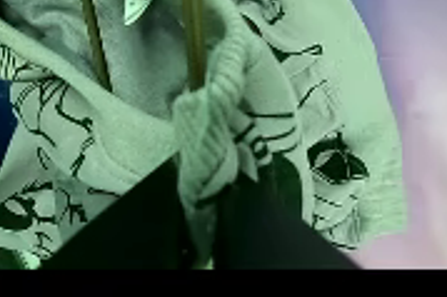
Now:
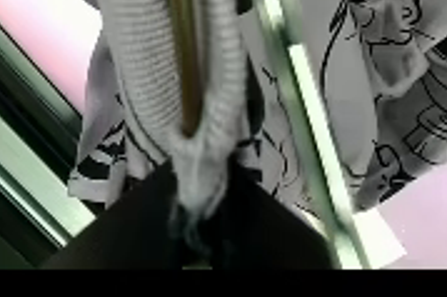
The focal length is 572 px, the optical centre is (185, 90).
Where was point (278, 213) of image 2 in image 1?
on the gripper
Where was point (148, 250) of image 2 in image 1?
on the gripper
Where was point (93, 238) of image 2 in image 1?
on the gripper
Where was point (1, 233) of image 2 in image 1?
out of view
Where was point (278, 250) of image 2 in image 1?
on the gripper
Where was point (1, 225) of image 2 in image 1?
out of view
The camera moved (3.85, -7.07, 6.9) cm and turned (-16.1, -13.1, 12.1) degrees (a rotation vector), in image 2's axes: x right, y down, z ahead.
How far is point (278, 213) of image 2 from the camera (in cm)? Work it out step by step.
In image 1: it moves with the camera, so can't triangulate
Estimated depth ≈ 14.7 cm
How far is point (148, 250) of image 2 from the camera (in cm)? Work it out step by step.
In image 1: it moves with the camera, so can't triangulate
Estimated depth ≈ 12.7 cm
